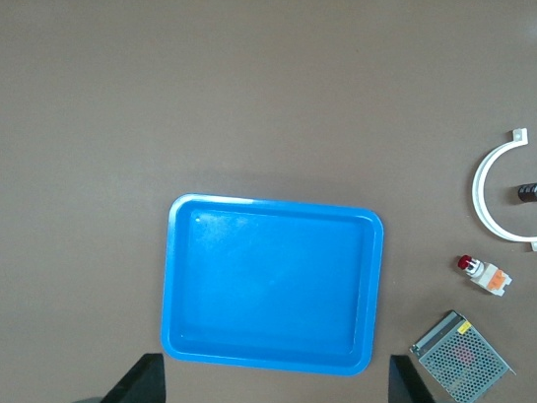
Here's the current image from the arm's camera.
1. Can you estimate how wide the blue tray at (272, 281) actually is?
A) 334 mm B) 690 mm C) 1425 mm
A
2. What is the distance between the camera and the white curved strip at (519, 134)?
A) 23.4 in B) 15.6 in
A
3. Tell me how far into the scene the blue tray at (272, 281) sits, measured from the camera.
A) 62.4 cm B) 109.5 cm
A
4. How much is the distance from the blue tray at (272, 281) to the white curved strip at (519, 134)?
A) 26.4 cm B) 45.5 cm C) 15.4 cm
B
